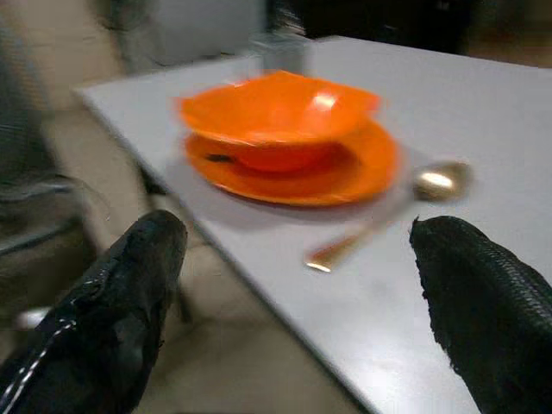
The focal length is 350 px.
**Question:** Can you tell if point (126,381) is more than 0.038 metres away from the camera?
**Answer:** Yes

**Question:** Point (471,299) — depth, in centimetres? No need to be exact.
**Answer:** 7 centimetres

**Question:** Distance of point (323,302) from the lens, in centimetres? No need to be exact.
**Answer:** 23 centimetres

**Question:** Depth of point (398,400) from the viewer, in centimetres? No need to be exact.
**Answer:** 17 centimetres

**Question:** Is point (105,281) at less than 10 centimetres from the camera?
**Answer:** Yes

